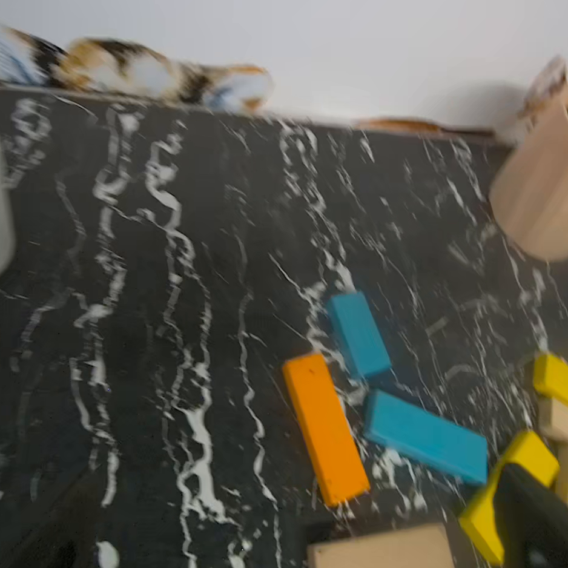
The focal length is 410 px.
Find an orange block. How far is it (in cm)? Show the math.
Location: (341, 475)
Edge pixels: (303, 435), (347, 420)
Size in the image = sqrt((347 - 303)^2 + (435 - 420)^2) = 46 px
True size ≈ 3.1 cm
Distance = focal length * true size / size in the image = 410 * 3.1 / 46 = 27.6 cm
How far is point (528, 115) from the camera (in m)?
0.54
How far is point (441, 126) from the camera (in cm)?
52.2
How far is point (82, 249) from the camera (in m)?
0.30
